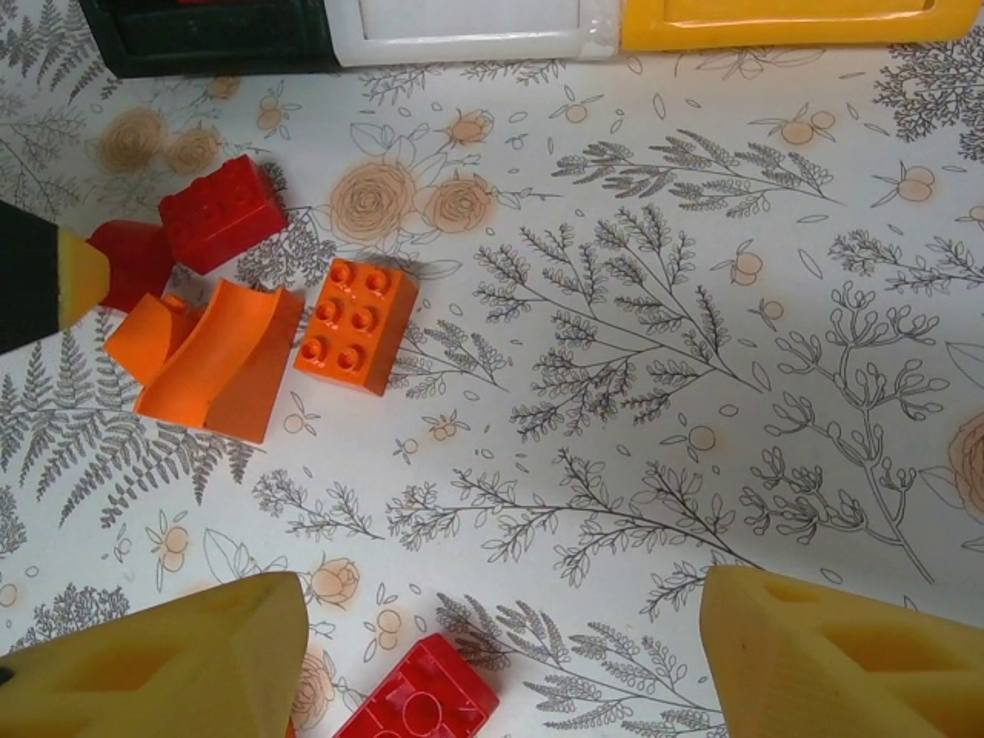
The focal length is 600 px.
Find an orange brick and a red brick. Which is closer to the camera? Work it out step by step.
Orange brick: pixel (357, 325), depth ≈ 23.1 cm
Red brick: pixel (418, 706), depth ≈ 18.8 cm
Comparison: 18.8 < 23.1
Closer to the camera: red brick
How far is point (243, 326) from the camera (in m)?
0.248
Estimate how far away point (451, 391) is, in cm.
23.7
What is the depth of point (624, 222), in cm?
24.2
